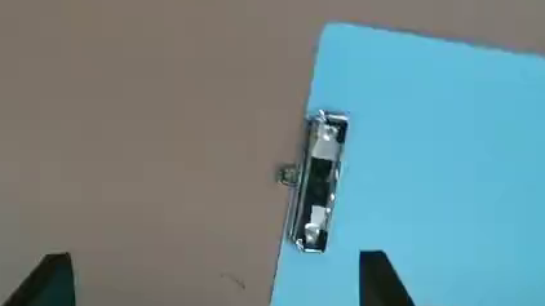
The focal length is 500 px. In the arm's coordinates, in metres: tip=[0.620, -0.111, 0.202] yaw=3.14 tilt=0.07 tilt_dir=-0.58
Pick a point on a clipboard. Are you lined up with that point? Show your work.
Clipboard: pixel (500, 169)
Spot straight below the gripper: (254, 137)
Error right in the image ≈ 0.170 m
Error up in the image ≈ -0.023 m
Image right, in the arm's axes = (cos(yaw), sin(yaw)) = (cos(3.14), sin(3.14)) = (-1.000, 0.002)
Image up, in the arm's axes = (-sin(yaw), cos(yaw)) = (-0.002, -1.000)
Move = error right × image right + error up × image up = 0.170 × (-1.000, 0.002) + (-0.023) × (-0.002, -1.000) = (-0.170, 0.023) m
New position = tip + move = (0.620, -0.111) + (-0.170, 0.023) = (0.450, -0.088) m
Distance to move = √((-0.170)² + 0.023²) = 0.172 m
Lined up (within 0.02 m)? 0.172 ≥ 0.02, so no
